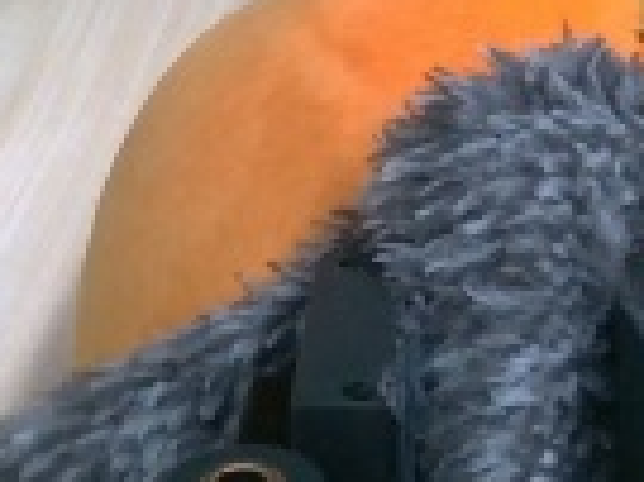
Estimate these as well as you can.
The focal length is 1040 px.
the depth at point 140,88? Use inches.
10
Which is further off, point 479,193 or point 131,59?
point 131,59
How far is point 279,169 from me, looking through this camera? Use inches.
5
